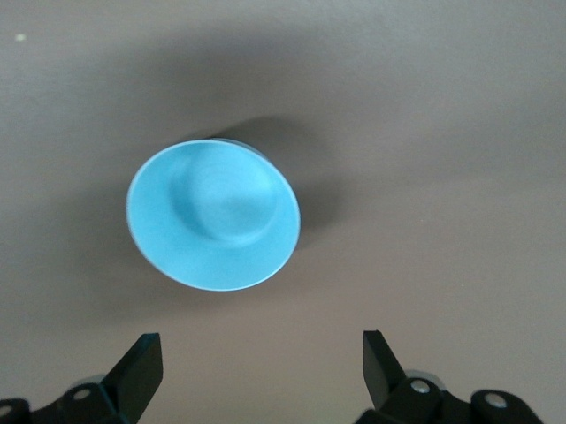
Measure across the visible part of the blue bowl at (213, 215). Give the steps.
Real size ≈ 11.8 cm
Edges: (213, 140), (213, 290)
Apparent size = 290 − 140 = 150 px
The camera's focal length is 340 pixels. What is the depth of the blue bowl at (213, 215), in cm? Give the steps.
Distance = focal length × real size ÷ apparent size = 340 × 11.8 ÷ 150 = 26.7 cm
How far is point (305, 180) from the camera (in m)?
0.279
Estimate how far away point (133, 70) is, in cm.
24.1
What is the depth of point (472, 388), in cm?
39.7
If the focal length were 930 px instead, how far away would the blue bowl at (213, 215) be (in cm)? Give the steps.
Distance = focal length × real size ÷ apparent size = 930 × 11.8 ÷ 150 = 73.2 cm
